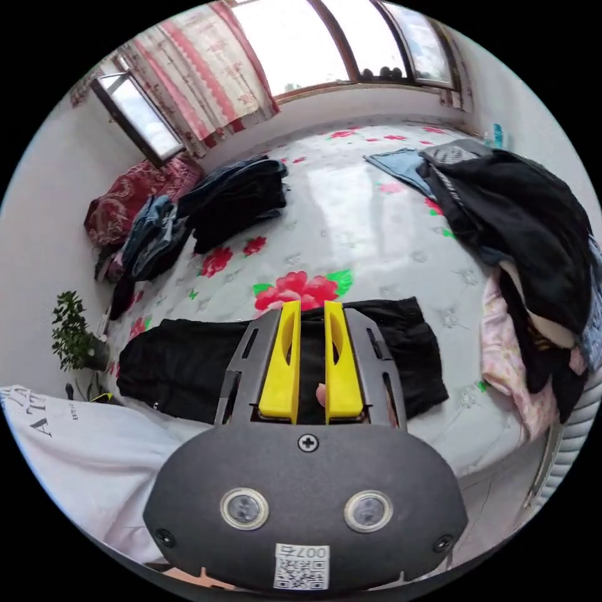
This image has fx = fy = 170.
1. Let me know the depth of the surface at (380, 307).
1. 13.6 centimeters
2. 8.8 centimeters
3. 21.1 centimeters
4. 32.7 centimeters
4
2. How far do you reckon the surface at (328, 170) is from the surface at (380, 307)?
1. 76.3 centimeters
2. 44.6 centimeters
1
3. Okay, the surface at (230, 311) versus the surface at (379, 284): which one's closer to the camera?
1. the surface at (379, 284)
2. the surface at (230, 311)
1
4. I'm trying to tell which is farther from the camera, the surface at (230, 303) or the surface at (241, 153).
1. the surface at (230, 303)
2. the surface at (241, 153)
2
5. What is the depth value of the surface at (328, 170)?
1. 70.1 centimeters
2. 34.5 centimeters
1
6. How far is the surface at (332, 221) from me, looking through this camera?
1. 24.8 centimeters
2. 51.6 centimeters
2
